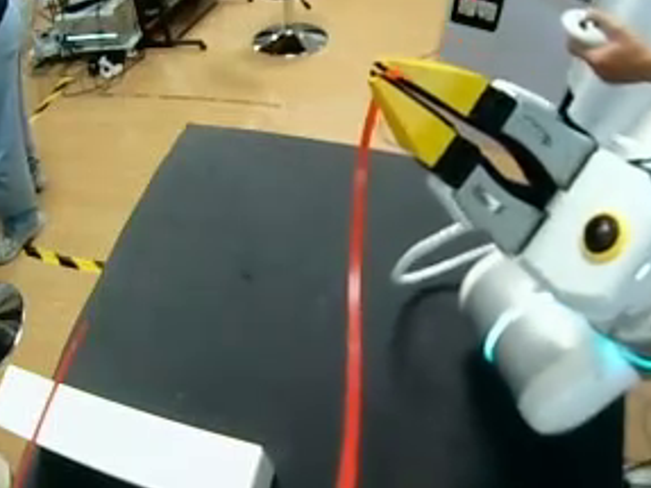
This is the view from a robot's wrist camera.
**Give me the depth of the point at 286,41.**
The depth is 7.4 ft.

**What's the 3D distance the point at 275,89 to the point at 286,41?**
Looks like 1.2 ft.

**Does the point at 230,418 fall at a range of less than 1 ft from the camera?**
nope

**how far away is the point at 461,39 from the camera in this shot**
Maybe 4.9 ft.

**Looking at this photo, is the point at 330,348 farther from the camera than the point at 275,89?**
nope

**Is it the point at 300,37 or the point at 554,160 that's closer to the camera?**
The point at 554,160 is closer to the camera.

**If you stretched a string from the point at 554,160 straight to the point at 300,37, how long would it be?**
Just about 7.5 ft.

